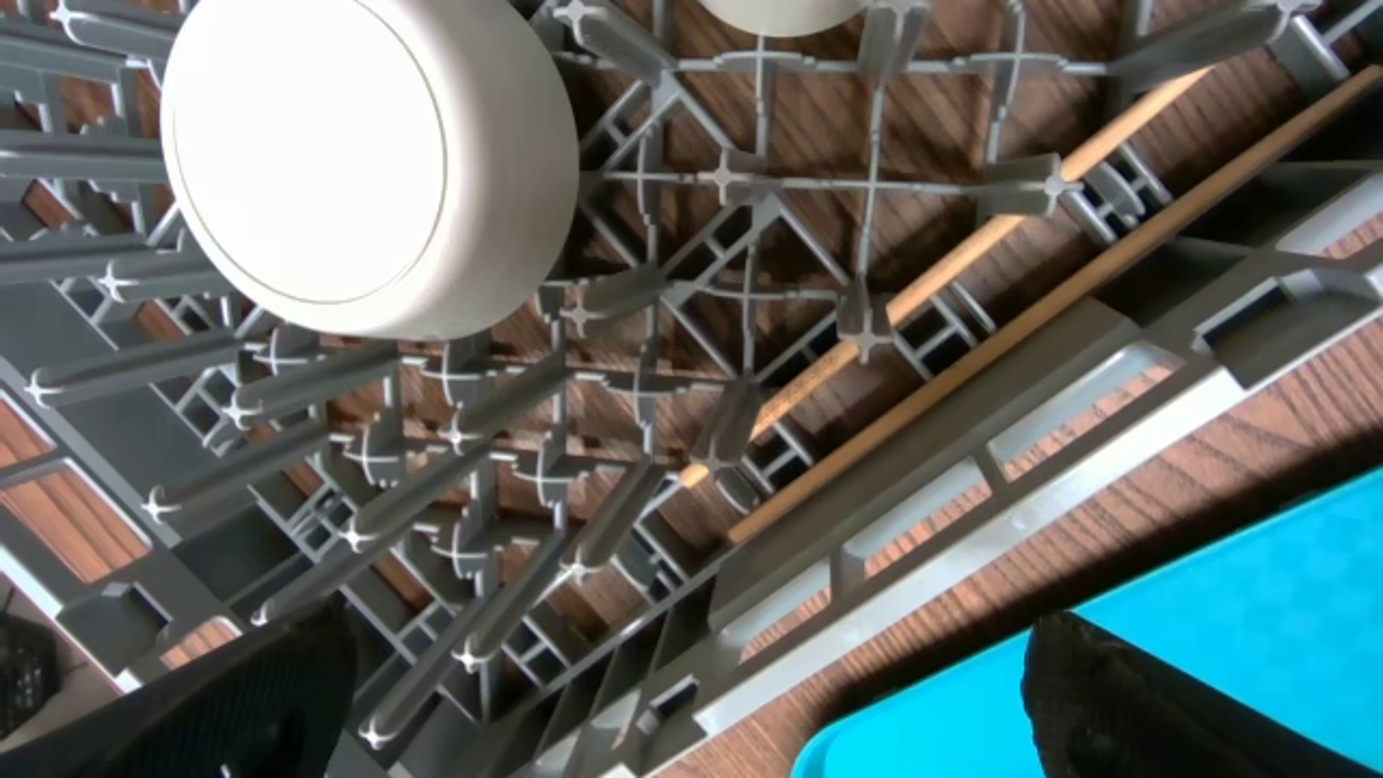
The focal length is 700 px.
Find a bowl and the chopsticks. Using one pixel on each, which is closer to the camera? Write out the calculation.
Bowl: at (348, 161), depth ~ 18.0 cm
Chopsticks: at (973, 368), depth ~ 24.2 cm
Depths: 18.0 < 24.2
Answer: bowl
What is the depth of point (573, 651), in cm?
31.8
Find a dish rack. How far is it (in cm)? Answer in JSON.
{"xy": [1038, 498], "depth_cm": 16.4}
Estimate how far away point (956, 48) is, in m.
0.227
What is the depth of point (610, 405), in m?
0.285
